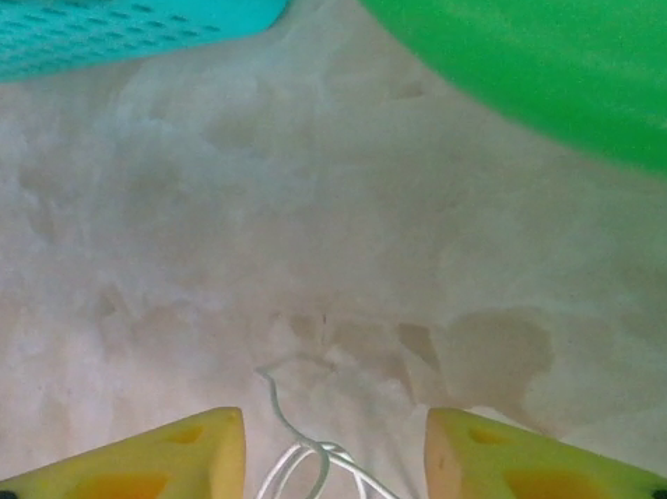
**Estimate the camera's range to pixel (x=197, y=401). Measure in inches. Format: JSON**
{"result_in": 7.3}

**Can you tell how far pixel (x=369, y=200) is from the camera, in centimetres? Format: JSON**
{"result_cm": 15.9}

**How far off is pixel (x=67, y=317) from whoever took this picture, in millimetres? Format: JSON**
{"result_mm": 231}

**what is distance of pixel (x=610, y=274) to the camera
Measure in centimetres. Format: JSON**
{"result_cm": 12.3}

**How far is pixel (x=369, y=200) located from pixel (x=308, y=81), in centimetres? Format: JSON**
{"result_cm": 4.8}

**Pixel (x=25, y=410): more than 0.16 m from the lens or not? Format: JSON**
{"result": true}

